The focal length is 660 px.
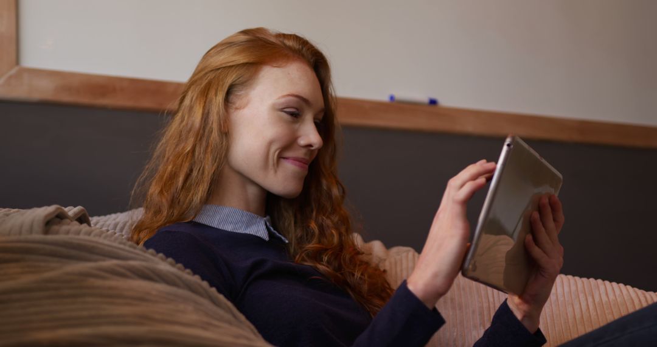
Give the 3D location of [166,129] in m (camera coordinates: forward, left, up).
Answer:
(1.38, 0.34, 0.09)

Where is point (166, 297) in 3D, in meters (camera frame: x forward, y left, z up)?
(0.62, 0.15, -0.12)

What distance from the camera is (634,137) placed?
206 centimetres

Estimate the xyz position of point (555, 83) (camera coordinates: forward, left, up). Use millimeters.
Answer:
(2021, -698, 278)

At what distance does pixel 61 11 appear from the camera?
1.57m

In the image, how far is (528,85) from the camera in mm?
2000

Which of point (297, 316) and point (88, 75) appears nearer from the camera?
point (297, 316)

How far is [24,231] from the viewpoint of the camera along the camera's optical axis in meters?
0.68

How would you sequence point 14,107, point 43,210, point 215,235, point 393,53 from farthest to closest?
point 393,53
point 14,107
point 215,235
point 43,210

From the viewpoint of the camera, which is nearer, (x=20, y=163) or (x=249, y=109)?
(x=249, y=109)

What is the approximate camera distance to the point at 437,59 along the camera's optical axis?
1916 millimetres

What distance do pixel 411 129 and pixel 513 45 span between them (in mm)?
440

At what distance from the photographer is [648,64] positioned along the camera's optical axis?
2102 mm

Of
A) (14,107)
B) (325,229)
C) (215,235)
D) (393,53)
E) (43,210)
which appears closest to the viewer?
(43,210)

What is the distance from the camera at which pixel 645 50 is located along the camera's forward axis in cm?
210

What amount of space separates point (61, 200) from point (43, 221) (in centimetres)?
93

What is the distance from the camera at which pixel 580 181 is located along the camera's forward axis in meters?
2.03

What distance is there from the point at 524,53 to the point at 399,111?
0.47 meters

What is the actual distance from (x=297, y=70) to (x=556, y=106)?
1115mm

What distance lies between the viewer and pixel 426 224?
6.18 feet

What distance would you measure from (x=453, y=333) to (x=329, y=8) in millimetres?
964

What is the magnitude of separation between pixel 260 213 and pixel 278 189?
83mm

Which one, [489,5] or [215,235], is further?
[489,5]
